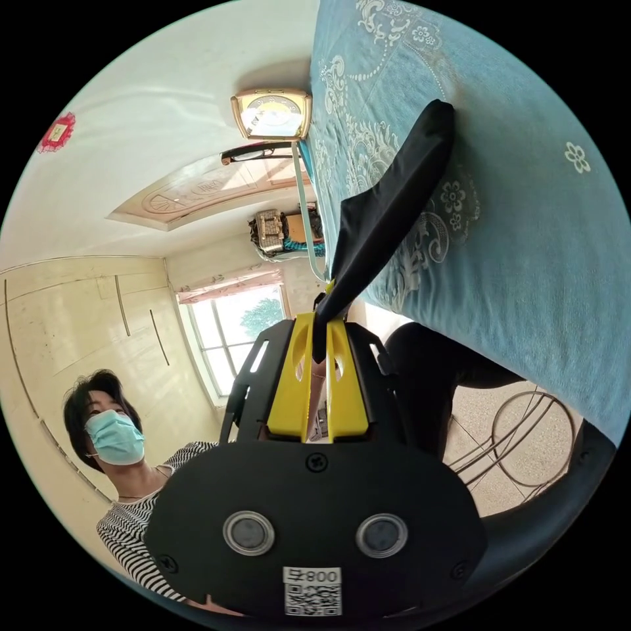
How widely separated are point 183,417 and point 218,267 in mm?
3327

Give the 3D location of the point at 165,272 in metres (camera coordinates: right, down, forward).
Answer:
(-3.429, -1.123, 3.252)

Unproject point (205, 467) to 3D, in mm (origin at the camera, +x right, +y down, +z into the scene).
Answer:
(-34, 45, 39)

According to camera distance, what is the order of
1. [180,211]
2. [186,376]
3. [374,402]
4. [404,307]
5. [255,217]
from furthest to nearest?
[186,376] > [255,217] > [180,211] > [404,307] > [374,402]

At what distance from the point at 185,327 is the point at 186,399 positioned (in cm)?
166.3

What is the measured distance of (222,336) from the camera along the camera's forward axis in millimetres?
4035

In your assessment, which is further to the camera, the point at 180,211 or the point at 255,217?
the point at 255,217

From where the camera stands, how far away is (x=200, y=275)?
334.2cm

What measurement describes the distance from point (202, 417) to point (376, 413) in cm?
528.2

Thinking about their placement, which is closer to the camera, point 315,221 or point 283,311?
point 315,221

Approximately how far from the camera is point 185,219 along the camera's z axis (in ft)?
6.502

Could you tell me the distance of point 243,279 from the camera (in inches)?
134.68

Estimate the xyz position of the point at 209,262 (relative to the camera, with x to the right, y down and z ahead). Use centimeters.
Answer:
(-220.6, -121.4, 327.8)

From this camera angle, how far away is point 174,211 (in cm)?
172.9

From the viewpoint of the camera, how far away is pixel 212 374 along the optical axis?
14.253 feet

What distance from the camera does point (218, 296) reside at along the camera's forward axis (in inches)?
136.30

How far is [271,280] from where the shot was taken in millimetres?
3469

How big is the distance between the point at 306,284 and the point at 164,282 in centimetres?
322.1

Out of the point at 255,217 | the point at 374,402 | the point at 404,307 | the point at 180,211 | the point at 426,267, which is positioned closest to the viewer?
the point at 374,402

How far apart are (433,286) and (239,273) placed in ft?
12.042

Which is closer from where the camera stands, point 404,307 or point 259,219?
point 404,307

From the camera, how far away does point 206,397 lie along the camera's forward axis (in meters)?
4.112

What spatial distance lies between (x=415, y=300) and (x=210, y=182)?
2.199 meters
